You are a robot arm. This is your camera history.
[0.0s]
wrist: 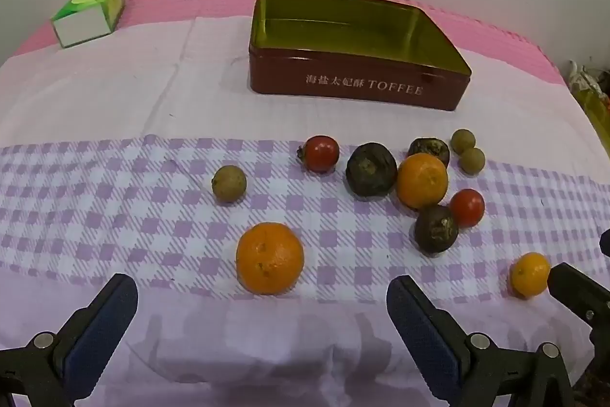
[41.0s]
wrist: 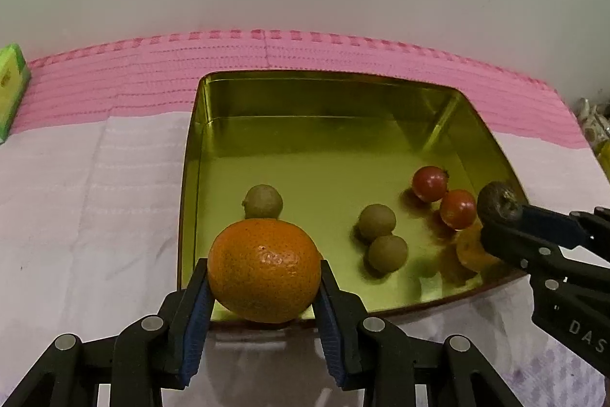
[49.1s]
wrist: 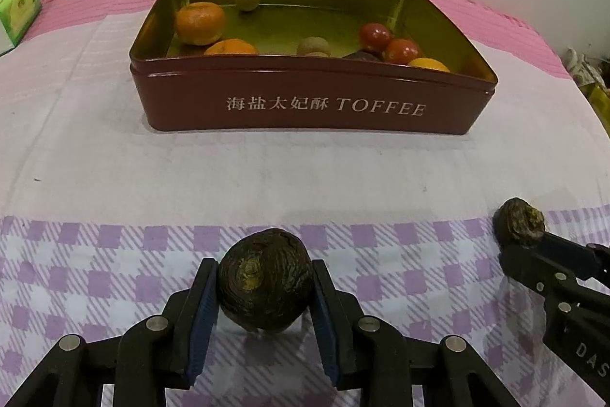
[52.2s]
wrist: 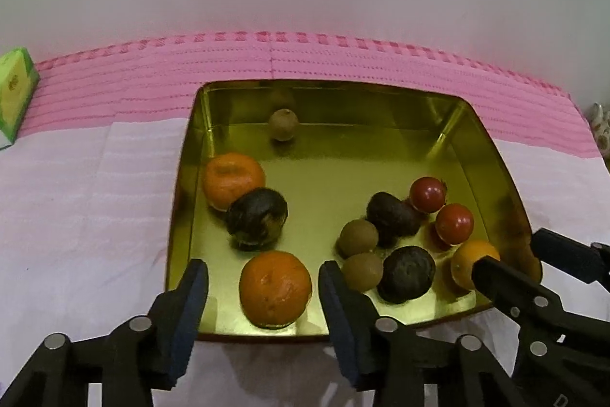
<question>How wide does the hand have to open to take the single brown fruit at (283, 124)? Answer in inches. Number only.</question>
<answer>0.9</answer>
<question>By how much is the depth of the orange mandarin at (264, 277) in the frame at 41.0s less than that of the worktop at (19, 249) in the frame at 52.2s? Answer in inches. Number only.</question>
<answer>3.7</answer>
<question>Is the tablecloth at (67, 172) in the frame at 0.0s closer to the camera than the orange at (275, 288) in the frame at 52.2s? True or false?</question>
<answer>false</answer>
